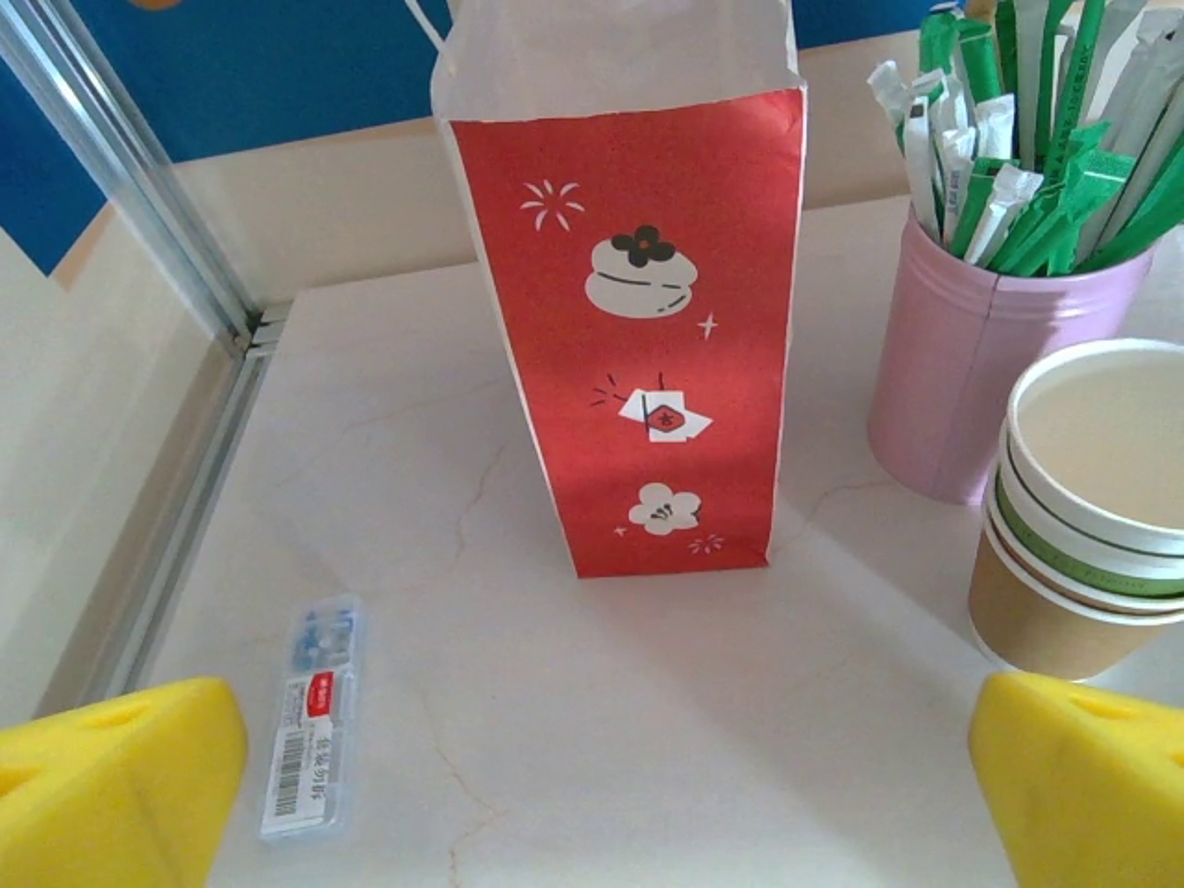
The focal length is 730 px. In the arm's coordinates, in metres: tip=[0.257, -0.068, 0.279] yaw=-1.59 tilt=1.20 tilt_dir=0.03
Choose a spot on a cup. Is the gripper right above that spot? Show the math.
Cup: pixel (968, 328)
Spot straight below the gripper: below the image
Offset right in the image ≈ 0.148 m
Offset up in the image ≈ 0.220 m
Image right, in the arm's axes = (cos(yaw), sin(yaw)) = (cos(-1.59), sin(-1.59)) = (-0.019, -1.000)
Image up, in the arm's axes = (-sin(yaw), cos(yaw)) = (1.000, -0.019)
Move = offset right × image right + offset up × image up = 0.148 × (-0.019, -1.000) + 0.220 × (1.000, -0.019) = (0.217, -0.152) m
Target = tip + move = (0.257, -0.068) + (0.217, -0.152) = (0.474, -0.220) m
Length of the move = √(0.217² + (-0.152)²) = 0.265 m
Lined up (within 0.02 m)? 0.265 ≥ 0.02, so no
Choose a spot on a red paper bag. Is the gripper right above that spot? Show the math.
Red paper bag: pixel (626, 134)
Spot straight below the gripper: below the image
Offset right in the image ≈ 0.008 m
Offset up in the image ≈ 0.178 m
Image right, in the arm's axes = (cos(yaw), sin(yaw)) = (cos(-1.59), sin(-1.59)) = (-0.019, -1.000)
Image up, in the arm's axes = (-sin(yaw), cos(yaw)) = (1.000, -0.019)
Move = offset right × image right + offset up × image up = 0.008 × (-0.019, -1.000) + 0.178 × (1.000, -0.019) = (0.178, -0.011) m
Target = tip + move = (0.257, -0.068) + (0.178, -0.011) = (0.435, -0.079) m
Length of the move = √(0.178² + (-0.011)²) = 0.178 m
Lined up (within 0.02 m)? 0.178 ≥ 0.02, so no
